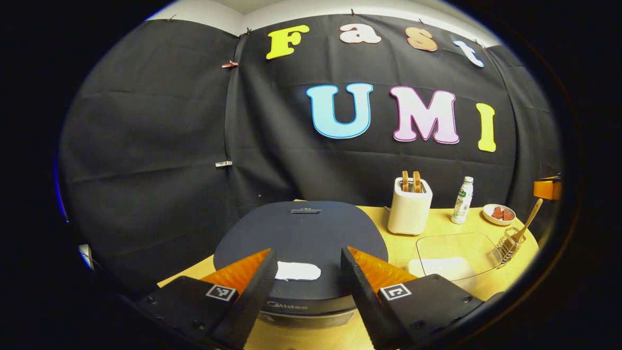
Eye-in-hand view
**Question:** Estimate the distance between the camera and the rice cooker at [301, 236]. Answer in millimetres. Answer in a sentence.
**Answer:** It's about 203mm away.

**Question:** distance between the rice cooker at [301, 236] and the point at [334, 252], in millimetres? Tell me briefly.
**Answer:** Roughly 53mm in a straight line.

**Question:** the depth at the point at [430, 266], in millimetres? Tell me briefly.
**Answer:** Approximately 261mm.

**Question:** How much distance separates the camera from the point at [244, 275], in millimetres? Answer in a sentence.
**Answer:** The point at [244, 275] sits about 90mm away.

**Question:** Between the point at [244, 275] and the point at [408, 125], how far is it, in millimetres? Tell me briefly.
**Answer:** approx 828mm

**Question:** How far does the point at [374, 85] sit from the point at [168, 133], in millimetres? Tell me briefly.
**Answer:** Straight line: 999mm.

